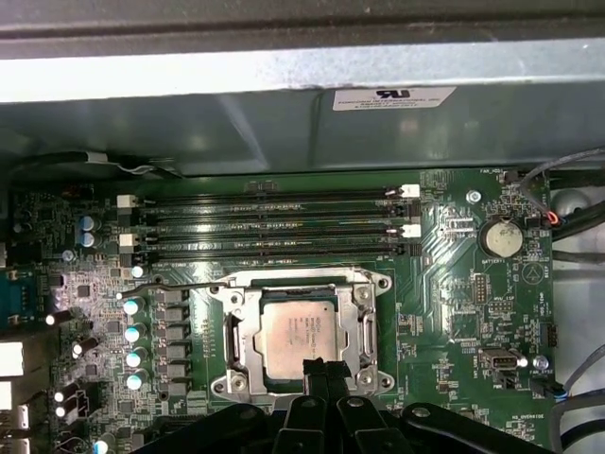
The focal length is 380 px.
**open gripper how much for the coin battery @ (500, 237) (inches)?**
0.9 in

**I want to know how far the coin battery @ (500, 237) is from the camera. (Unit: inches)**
8.0 in

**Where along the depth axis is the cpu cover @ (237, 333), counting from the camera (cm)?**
20.4 cm

